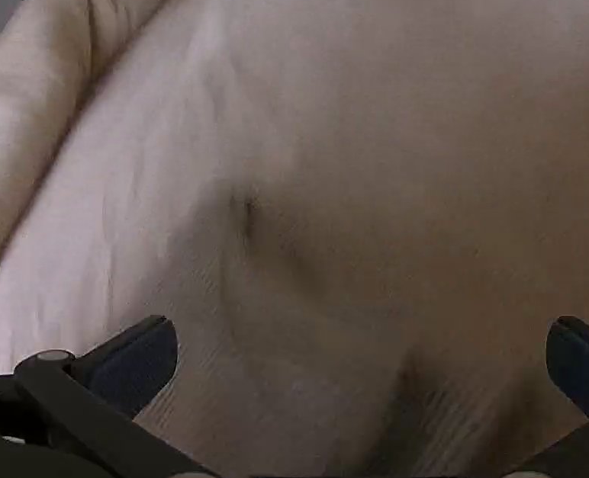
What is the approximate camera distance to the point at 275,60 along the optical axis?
1.409 feet

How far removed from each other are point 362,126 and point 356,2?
0.164m

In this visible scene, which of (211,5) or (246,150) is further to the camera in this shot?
(211,5)

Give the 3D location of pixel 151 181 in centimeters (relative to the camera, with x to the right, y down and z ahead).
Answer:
(-11.0, -4.3, 42.7)

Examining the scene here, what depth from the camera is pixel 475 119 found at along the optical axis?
9.68 inches

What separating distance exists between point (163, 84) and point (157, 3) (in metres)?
0.347

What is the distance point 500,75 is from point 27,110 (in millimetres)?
555

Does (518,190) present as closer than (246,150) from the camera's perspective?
Yes

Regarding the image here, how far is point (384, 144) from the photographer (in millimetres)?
277

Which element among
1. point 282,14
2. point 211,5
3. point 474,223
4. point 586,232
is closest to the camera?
point 586,232

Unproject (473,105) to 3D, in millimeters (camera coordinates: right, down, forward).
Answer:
(83, -62, 253)

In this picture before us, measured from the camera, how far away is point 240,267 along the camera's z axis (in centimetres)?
28.8

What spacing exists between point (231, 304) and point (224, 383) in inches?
1.72

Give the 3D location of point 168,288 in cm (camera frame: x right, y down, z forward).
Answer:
(-7.1, 2.8, 31.7)

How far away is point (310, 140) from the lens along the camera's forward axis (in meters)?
0.322

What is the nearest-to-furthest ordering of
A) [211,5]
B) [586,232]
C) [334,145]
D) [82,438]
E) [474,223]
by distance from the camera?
[82,438]
[586,232]
[474,223]
[334,145]
[211,5]

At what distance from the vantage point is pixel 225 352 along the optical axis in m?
0.254

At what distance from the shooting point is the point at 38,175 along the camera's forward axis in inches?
24.00

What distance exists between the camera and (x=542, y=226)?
19.0 centimetres

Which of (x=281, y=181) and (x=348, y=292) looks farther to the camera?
(x=281, y=181)

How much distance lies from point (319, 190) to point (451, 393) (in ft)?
0.459

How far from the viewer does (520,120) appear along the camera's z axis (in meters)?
0.227

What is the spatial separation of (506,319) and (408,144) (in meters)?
0.115
